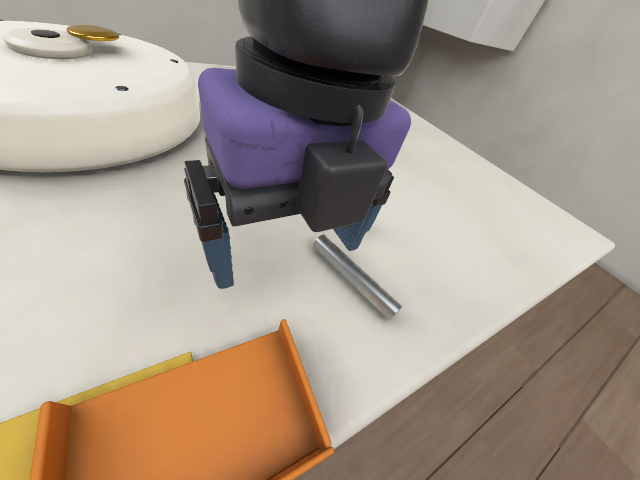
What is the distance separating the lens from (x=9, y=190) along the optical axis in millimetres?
278

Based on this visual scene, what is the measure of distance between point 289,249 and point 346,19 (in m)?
0.24

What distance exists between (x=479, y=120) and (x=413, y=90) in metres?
0.81

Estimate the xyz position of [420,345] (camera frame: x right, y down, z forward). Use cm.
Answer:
(10.1, 10.6, 24.9)

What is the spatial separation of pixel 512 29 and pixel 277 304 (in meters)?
2.42

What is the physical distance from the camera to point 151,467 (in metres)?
0.15

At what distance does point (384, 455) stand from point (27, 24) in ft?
4.09

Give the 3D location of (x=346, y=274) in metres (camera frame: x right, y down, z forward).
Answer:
(0.030, 0.038, 0.277)

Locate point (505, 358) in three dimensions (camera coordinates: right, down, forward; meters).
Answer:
(0.797, 0.509, 1.067)

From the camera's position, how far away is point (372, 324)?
0.835 ft

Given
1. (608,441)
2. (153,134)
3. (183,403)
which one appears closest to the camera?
(183,403)

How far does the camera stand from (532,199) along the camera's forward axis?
52.3cm

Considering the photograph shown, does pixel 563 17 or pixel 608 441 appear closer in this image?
pixel 608 441

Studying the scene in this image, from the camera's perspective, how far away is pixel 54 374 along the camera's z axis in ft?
0.59

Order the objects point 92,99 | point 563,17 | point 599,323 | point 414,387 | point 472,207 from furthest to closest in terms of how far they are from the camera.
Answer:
point 563,17 > point 599,323 > point 472,207 > point 92,99 > point 414,387

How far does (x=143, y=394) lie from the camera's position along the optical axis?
0.569 ft

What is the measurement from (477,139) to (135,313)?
2.64 meters

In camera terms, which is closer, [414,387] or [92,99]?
[414,387]

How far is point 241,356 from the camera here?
20.2 centimetres

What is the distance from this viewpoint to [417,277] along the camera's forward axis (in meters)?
0.31

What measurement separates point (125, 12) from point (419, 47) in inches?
94.30

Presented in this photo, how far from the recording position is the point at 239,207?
0.369ft

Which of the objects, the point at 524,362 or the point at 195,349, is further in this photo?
the point at 524,362
